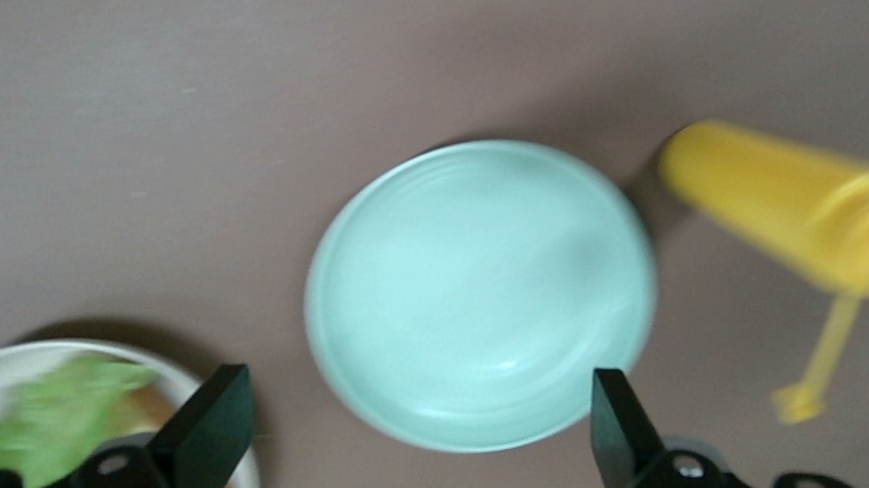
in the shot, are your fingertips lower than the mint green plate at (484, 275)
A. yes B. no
A
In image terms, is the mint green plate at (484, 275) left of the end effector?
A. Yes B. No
B
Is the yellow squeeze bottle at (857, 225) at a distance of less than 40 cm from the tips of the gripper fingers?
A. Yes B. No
A
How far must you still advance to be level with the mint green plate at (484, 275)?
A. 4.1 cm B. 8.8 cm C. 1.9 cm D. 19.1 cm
D
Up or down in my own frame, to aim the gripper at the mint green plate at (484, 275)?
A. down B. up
A
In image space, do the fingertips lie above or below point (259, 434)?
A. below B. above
B
